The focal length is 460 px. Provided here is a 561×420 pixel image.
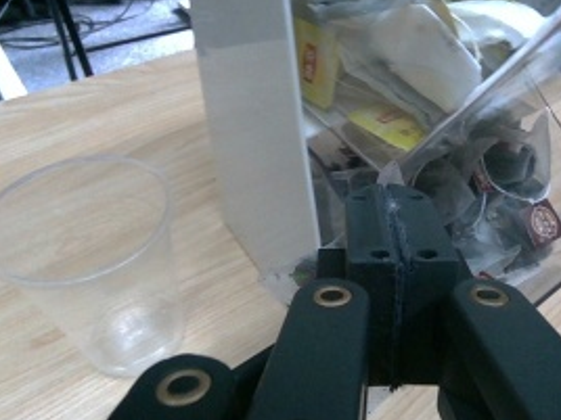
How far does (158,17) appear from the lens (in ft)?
5.88

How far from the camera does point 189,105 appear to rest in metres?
0.41

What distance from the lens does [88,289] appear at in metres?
0.17

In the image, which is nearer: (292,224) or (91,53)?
(292,224)

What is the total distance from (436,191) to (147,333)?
0.478 ft

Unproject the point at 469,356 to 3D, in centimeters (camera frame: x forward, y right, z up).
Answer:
(6.3, 2.8, -2.2)

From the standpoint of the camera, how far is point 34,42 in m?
1.68

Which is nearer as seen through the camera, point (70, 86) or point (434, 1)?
point (434, 1)

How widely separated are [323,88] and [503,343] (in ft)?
0.40

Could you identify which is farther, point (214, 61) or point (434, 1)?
point (214, 61)

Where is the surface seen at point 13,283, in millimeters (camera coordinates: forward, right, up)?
(168, -90, -25)

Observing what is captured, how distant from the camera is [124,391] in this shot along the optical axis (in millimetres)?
233

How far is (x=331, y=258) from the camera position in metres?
0.10

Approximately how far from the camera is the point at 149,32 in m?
1.71

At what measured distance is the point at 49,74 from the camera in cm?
154.0

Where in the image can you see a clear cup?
(84, 262)

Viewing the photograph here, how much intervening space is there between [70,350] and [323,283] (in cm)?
21.5

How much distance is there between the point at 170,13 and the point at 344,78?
1.86 meters
